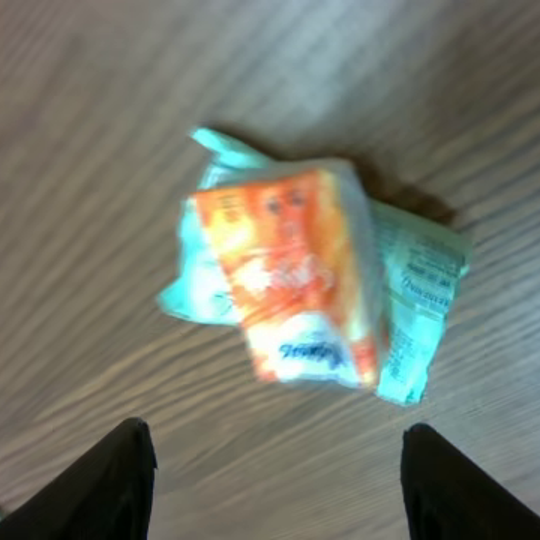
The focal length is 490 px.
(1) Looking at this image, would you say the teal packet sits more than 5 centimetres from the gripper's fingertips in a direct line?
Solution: Yes
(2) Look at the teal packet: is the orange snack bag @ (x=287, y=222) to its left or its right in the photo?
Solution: Left
